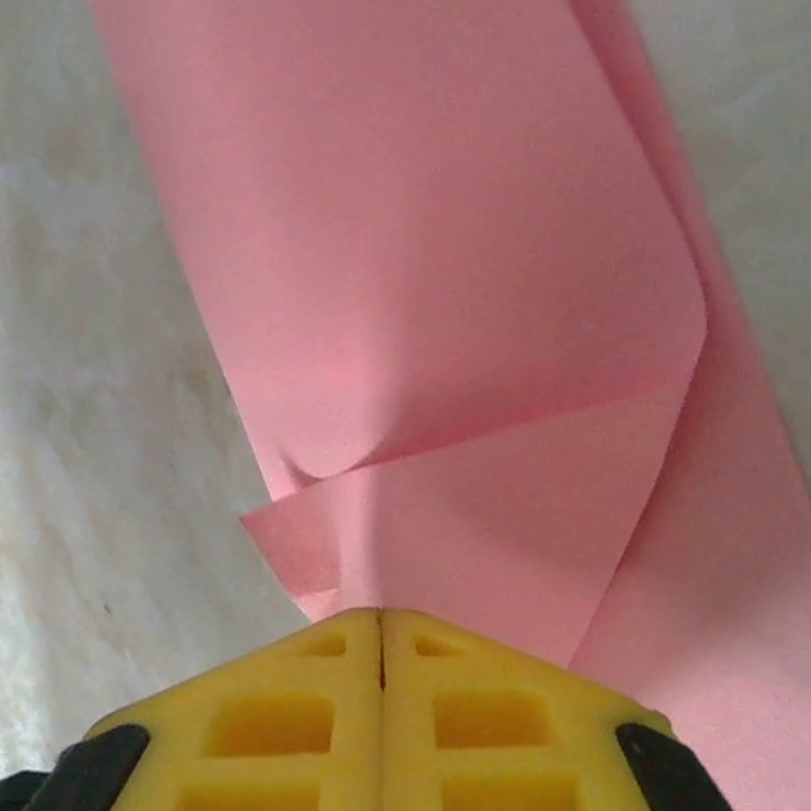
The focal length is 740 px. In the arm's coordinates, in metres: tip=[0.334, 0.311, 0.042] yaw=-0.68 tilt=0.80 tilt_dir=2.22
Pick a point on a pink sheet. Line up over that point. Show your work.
Pink sheet: at (481, 340)
Spot straight below the gripper: (516, 559)
Offset right in the picture ~ -0.008 m
Offset up in the picture ~ 0.034 m
Picture right, in the arm's axes = (cos(yaw), sin(yaw)) = (cos(-0.68), sin(-0.68)) = (0.778, -0.629)
Picture up, in the arm's axes = (-sin(yaw), cos(yaw)) = (0.629, 0.778)
Move = offset right * picture right + offset up * picture up = -0.008 * (0.778, -0.629) + 0.034 * (0.629, 0.778) = (0.015, 0.031) m
Goal = tip + move = (0.334, 0.311) + (0.015, 0.031) = (0.349, 0.342) m
Distance to move = sqrt(0.015**2 + 0.031**2) = 0.034 m
Lined up before moving (within 0.02 m)? 0.034 >= 0.02, so no
